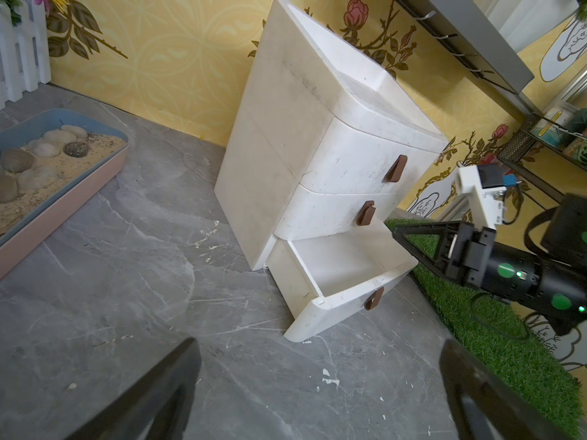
the bottom drawer at (x=346, y=296) sideways correction ... 3.6 centimetres right
lens-to-bottom drawer at (x=346, y=296) distance ... 29.5 centimetres
